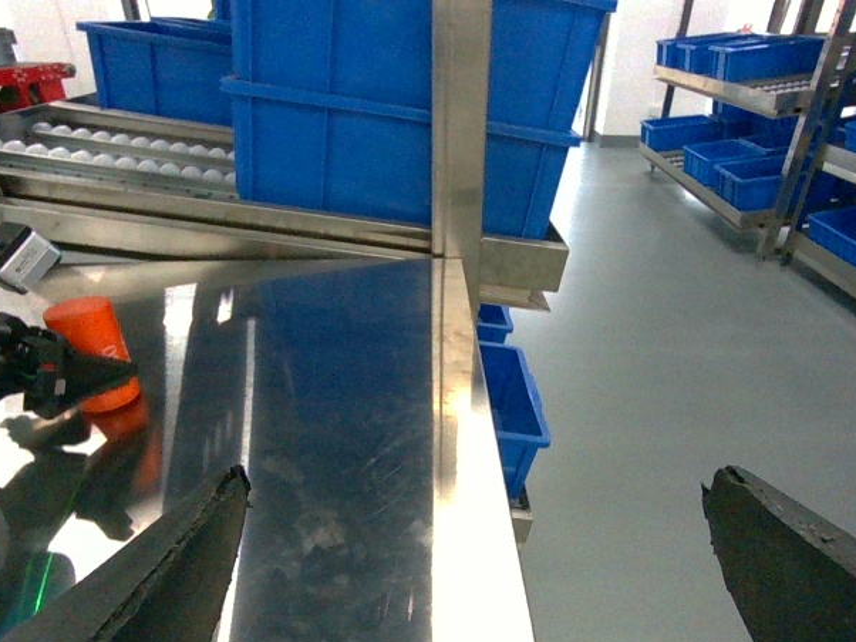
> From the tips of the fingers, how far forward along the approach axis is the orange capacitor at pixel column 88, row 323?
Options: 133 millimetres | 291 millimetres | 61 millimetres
291 millimetres
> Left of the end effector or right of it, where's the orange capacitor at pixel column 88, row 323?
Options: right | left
left
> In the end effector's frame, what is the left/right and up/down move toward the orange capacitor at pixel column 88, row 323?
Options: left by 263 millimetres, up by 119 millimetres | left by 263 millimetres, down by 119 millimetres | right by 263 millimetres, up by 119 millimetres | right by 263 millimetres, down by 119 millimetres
left by 263 millimetres, down by 119 millimetres
